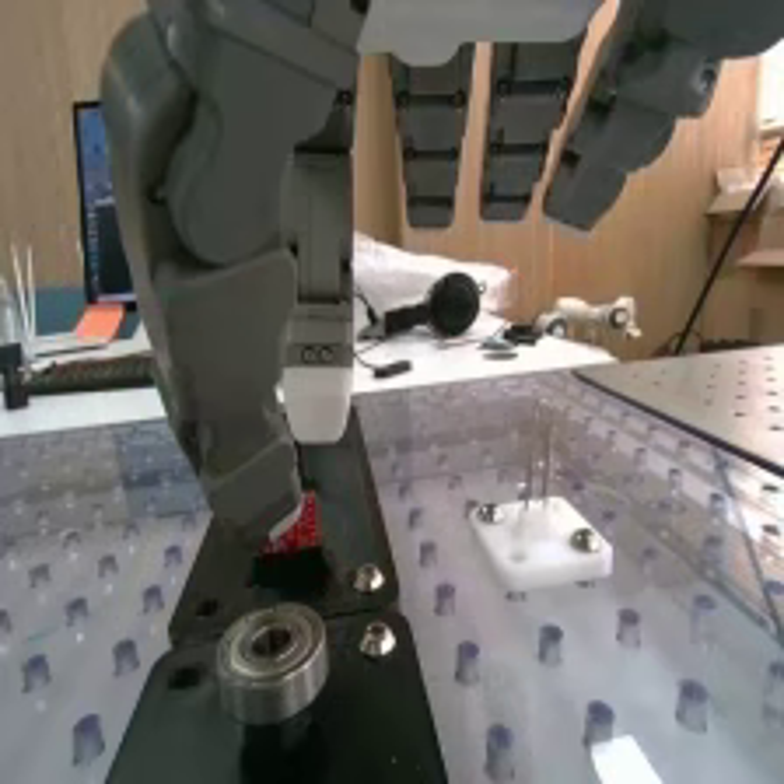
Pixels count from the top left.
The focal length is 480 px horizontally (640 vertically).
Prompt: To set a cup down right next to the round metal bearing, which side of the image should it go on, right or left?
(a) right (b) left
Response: b

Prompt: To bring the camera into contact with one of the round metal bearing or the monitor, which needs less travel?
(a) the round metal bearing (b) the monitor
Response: a

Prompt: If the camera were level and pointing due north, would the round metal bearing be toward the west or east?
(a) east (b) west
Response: b

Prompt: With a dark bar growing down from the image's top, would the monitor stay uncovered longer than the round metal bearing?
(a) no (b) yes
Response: a

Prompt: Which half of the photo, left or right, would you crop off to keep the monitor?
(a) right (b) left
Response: a

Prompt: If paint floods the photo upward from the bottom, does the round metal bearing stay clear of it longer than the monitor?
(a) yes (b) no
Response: b

